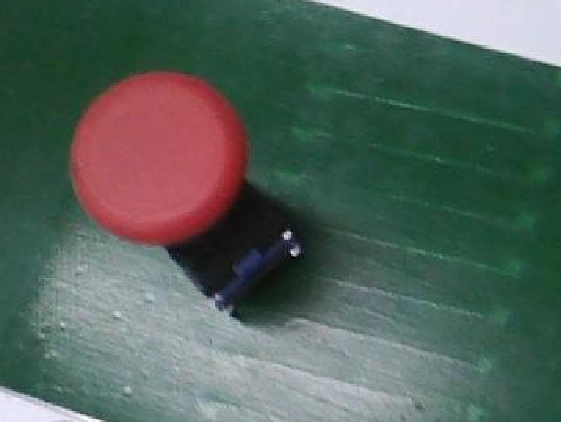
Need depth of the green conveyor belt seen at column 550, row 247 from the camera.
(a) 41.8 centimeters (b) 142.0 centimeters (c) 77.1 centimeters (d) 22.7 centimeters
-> (d) 22.7 centimeters
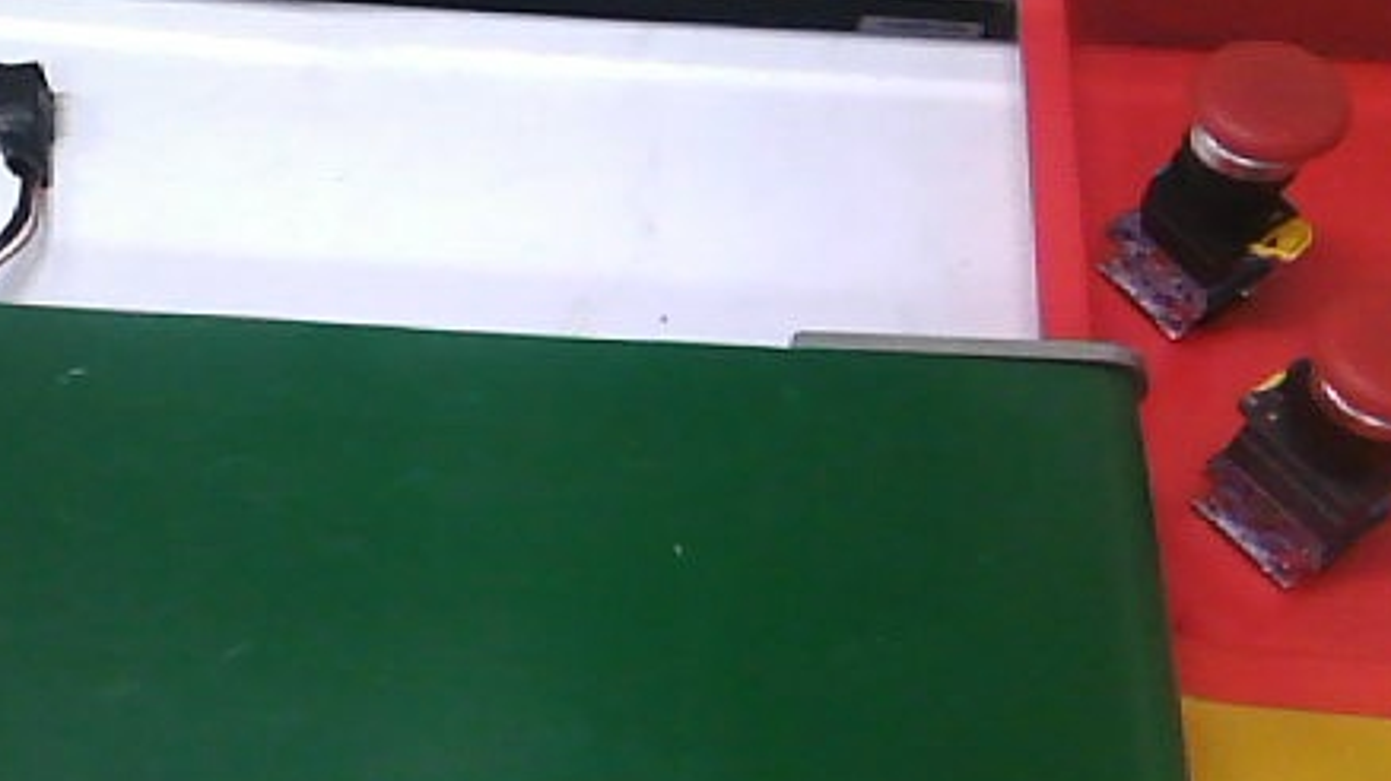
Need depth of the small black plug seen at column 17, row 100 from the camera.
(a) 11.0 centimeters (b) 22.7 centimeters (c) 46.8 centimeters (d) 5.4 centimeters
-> (c) 46.8 centimeters
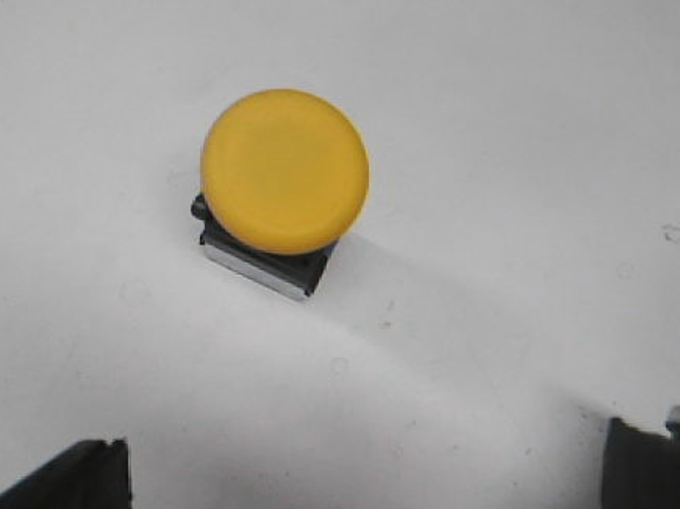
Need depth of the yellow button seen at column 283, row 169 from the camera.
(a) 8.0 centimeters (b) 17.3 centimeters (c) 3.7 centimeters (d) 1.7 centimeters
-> (b) 17.3 centimeters
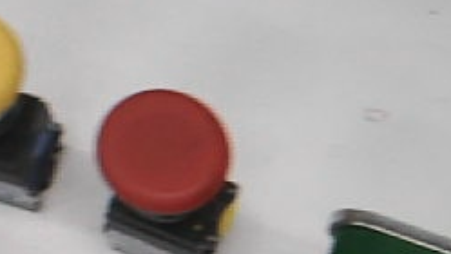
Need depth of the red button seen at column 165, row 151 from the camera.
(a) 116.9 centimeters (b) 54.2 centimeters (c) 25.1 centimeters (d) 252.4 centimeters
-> (c) 25.1 centimeters
